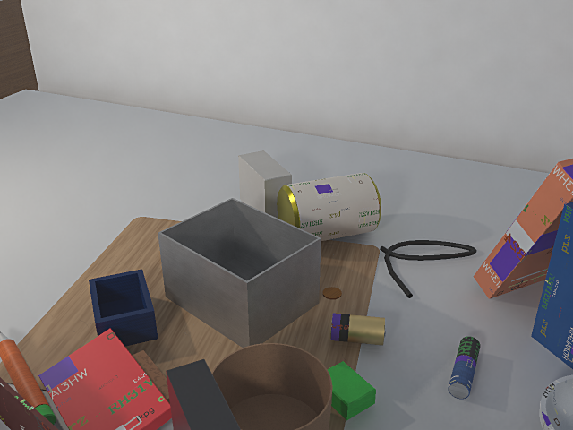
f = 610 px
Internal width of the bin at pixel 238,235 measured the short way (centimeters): 10 cm
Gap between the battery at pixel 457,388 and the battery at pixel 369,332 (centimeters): 7 cm
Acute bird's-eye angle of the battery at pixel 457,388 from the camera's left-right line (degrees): 67 degrees
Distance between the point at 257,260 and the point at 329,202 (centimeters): 11 cm
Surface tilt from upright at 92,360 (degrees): 75 degrees
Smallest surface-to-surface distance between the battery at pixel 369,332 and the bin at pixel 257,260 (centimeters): 4 cm
